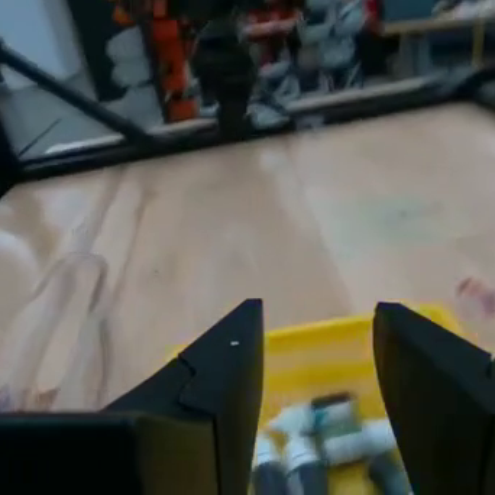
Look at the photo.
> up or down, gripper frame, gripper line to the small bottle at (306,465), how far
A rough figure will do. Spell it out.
One hundred twenty-seven millimetres down.
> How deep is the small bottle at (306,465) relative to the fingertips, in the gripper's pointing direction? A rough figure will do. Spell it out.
Seventy-seven millimetres.
